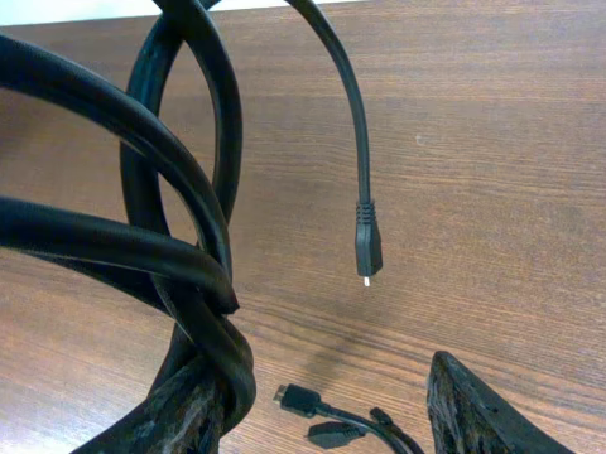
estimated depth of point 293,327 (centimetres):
37.4
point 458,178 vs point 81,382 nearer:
point 458,178
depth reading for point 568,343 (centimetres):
29.1
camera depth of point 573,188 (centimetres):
33.0
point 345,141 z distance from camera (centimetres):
42.9
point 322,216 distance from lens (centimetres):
40.6
